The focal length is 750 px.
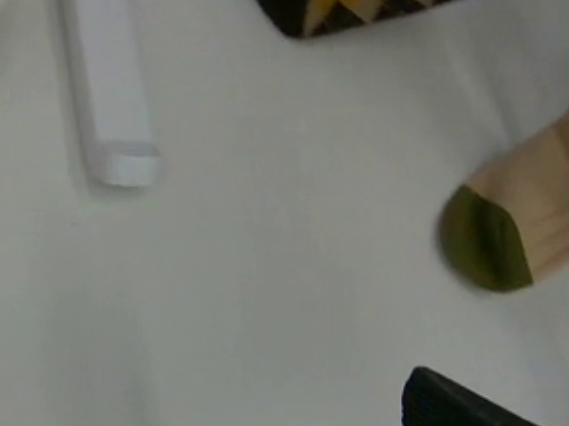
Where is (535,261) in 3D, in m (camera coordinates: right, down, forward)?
(0.127, 0.026, 0.398)

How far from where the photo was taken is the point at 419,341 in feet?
1.26

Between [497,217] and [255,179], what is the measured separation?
0.13 meters

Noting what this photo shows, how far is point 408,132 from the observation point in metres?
0.44

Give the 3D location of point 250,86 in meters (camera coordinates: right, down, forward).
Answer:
(-0.019, -0.067, 0.412)

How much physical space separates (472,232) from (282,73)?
134mm

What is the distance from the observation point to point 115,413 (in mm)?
311

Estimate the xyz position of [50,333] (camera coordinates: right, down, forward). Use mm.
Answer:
(-102, 53, 315)

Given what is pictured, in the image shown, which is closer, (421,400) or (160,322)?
(421,400)

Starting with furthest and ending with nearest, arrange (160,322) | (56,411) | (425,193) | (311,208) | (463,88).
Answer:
(463,88) → (425,193) → (311,208) → (160,322) → (56,411)

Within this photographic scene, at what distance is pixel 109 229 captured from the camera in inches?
13.66

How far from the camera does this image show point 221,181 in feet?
1.25

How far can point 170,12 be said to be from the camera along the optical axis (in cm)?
41.4

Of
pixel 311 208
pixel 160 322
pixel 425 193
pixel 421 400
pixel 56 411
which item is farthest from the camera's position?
pixel 425 193

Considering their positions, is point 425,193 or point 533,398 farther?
point 425,193

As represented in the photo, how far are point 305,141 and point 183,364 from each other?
0.467 feet

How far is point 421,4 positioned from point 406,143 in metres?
0.07

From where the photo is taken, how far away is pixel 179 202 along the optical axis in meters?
0.37

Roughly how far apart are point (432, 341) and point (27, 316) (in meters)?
0.20

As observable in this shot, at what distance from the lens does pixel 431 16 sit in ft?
1.59

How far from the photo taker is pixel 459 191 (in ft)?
1.41

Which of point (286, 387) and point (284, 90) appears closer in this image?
point (286, 387)

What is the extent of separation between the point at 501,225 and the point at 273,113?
0.435ft
